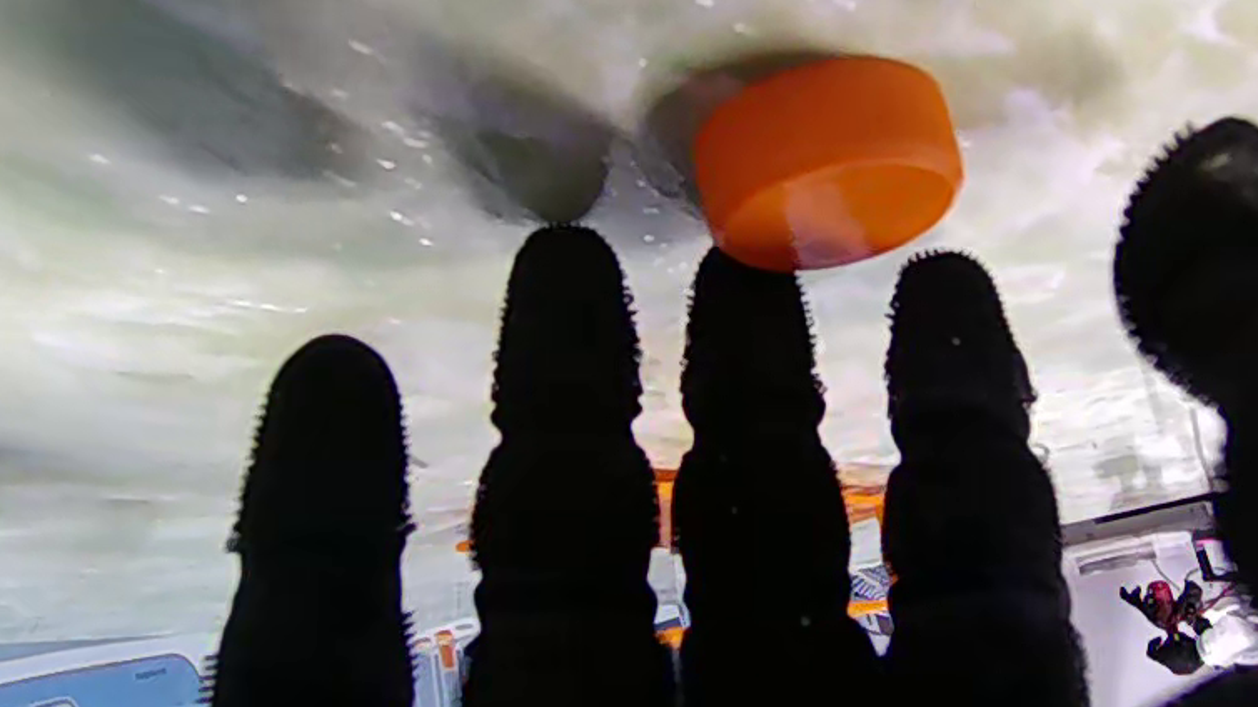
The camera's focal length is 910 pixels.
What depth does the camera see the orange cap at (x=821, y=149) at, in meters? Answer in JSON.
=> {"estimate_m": 0.102}
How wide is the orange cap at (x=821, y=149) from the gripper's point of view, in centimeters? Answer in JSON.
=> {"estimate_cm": 3.1}
